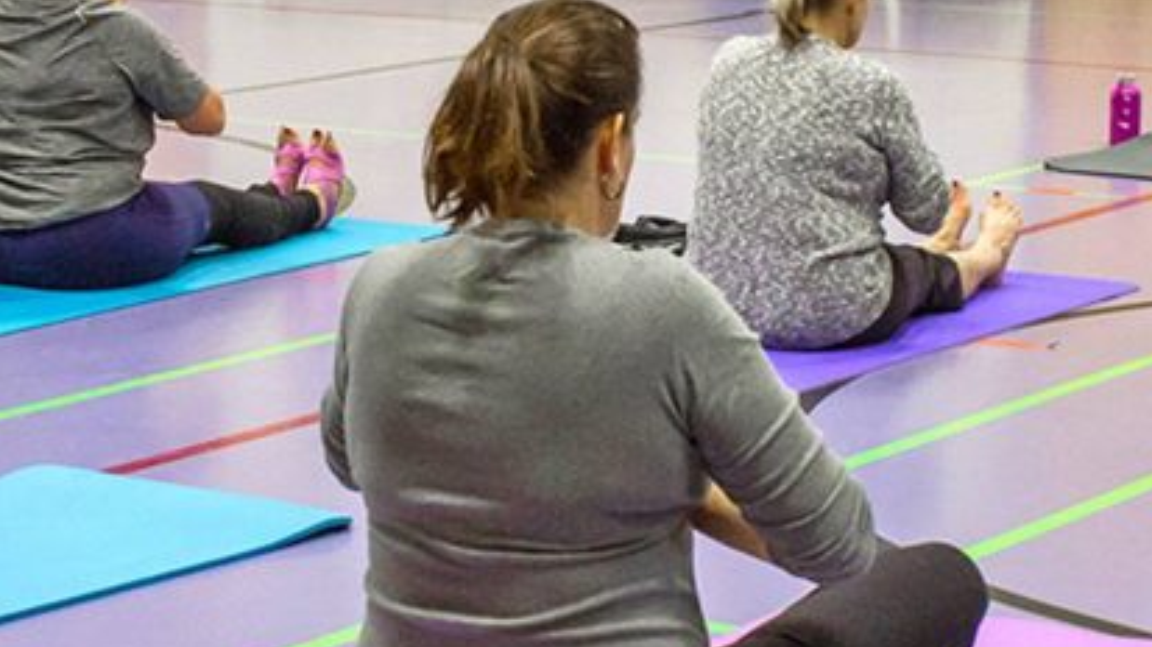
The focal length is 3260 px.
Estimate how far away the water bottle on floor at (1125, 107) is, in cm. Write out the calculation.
Edges: (1123, 76), (1123, 143)
Physical span ~ 19.7 cm
Span in pixels = 143 - 76 = 67 px
Distance = focal length * physical span / span in pixels = 3260 * 19.7 / 67 = 958.5 cm
